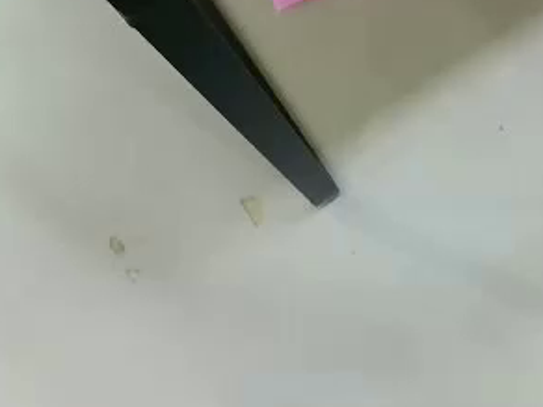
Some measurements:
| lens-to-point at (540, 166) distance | 23.2 centimetres |
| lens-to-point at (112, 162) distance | 28.3 centimetres |
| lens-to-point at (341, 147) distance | 25.5 centimetres |
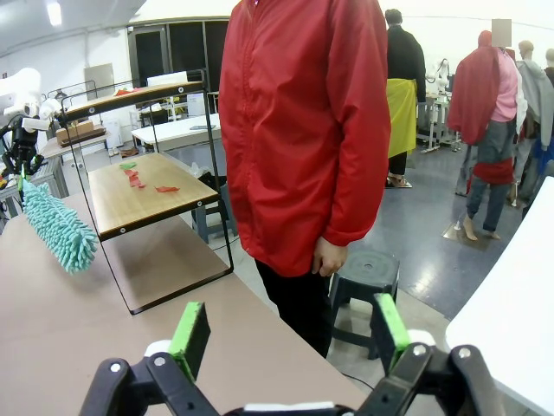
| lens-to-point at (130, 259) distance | 63.3 centimetres |
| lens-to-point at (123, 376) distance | 8.2 centimetres |
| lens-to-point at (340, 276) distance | 123.1 centimetres |
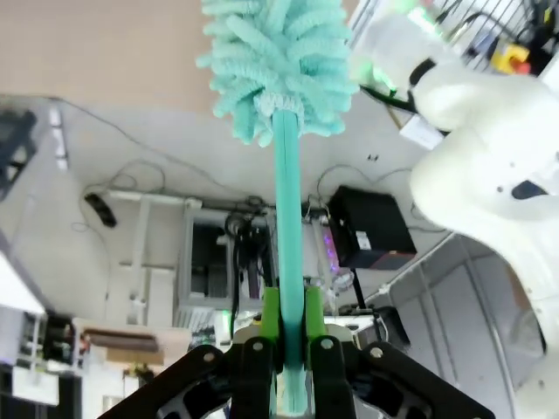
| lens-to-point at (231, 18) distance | 12.6 centimetres |
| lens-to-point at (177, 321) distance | 166.8 centimetres |
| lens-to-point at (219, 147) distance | 165.4 centimetres |
